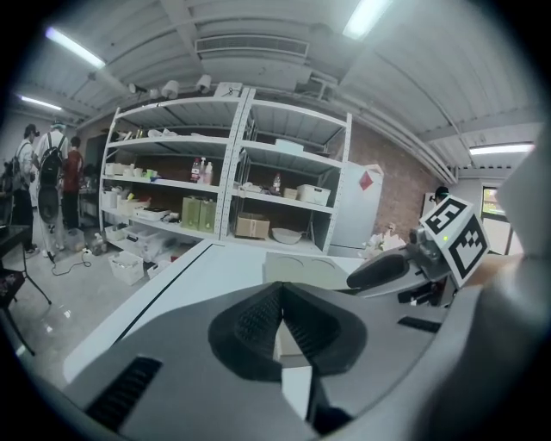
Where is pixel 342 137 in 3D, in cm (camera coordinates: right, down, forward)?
(96.6, -124.2, 162.7)

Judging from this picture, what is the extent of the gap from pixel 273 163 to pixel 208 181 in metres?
0.758

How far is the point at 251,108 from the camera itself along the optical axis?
101.9 cm

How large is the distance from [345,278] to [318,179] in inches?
61.90

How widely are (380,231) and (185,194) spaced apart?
320.5 centimetres

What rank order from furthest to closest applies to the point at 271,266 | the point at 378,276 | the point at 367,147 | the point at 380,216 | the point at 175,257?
1. the point at 380,216
2. the point at 367,147
3. the point at 175,257
4. the point at 271,266
5. the point at 378,276

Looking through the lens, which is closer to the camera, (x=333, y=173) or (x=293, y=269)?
(x=293, y=269)

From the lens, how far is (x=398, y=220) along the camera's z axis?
1.959 m

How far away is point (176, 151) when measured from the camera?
4.369ft

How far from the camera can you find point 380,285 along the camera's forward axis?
123mm

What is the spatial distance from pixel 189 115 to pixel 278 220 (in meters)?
1.769

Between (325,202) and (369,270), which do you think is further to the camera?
(325,202)

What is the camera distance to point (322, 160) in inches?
40.08

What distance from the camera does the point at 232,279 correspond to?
320 mm

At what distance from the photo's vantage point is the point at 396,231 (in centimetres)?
199.6

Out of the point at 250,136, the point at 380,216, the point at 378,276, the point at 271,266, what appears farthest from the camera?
the point at 380,216

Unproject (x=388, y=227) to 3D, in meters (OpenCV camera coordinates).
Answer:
(1.803, 0.118, 1.729)

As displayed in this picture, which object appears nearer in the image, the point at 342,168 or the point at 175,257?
the point at 342,168

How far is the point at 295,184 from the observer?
168.1cm

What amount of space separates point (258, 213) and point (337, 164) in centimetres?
109.9

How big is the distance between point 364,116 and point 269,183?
5.642 feet

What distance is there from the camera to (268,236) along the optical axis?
135.1 centimetres

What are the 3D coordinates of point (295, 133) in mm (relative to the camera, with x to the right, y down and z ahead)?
(228, -1079, 1434)
